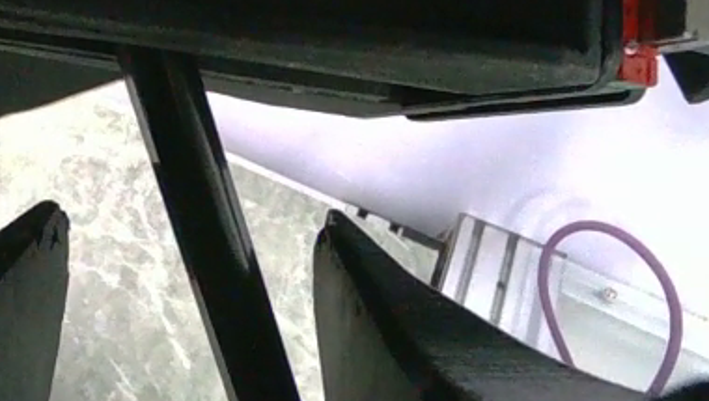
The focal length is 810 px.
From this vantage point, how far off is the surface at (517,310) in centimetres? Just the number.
67.7
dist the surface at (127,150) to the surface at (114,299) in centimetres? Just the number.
14.5
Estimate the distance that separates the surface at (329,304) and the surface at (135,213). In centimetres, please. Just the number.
52.6
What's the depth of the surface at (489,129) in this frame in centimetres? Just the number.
64.8
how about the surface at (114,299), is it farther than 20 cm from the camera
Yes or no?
yes
